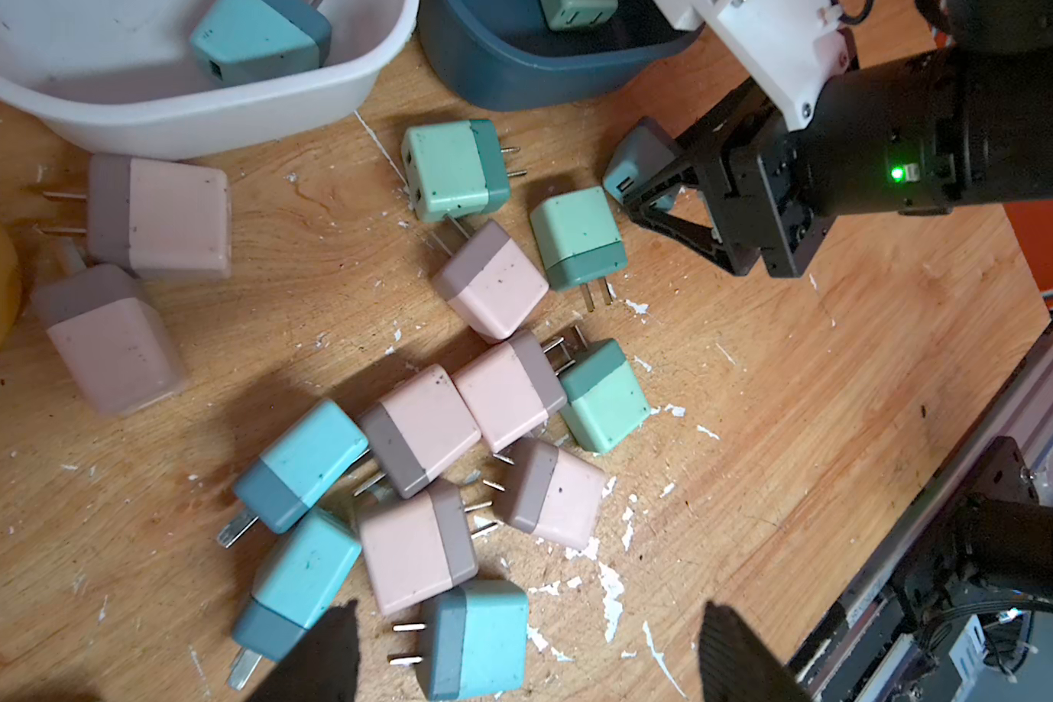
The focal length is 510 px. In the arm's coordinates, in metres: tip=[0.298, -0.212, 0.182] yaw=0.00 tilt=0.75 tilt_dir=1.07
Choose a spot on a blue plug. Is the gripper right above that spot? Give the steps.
Blue plug: pixel (481, 650)
Spot straight below the gripper: (392, 519)
Offset right in the image ≈ 0.041 m
Offset up in the image ≈ -0.054 m
Image right, in the arm's axes = (cos(yaw), sin(yaw)) = (cos(0.00), sin(0.00)) = (1.000, 0.000)
Image up, in the arm's axes = (-sin(yaw), cos(yaw)) = (0.000, 1.000)
Move = offset right * image right + offset up * image up = 0.041 * (1.000, 0.000) + (-0.054) * (0.000, 1.000) = (0.041, -0.054) m
New position = tip + move = (0.298, -0.212) + (0.041, -0.054) = (0.339, -0.266) m
Length of the move = sqrt(0.041^2 + (-0.054)^2) = 0.068 m
Lined up (within 0.02 m)? 0.068 >= 0.02, so no
